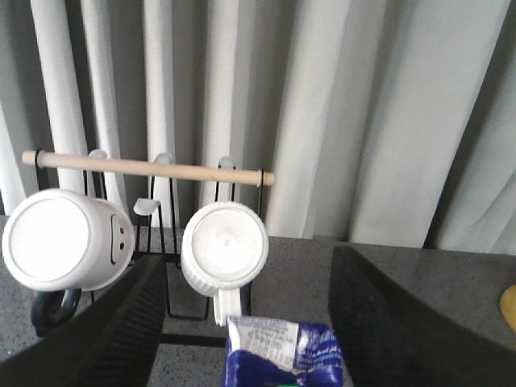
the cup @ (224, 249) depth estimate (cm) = 33.5
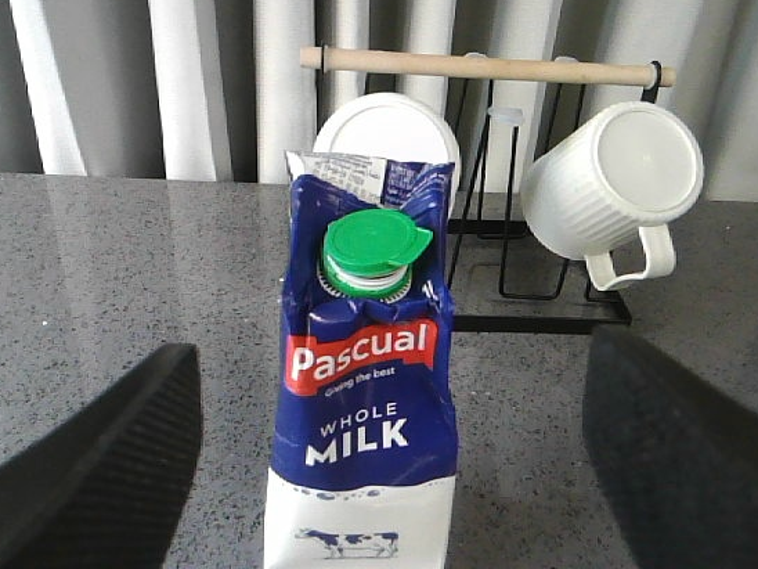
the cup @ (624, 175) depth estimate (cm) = 38.9
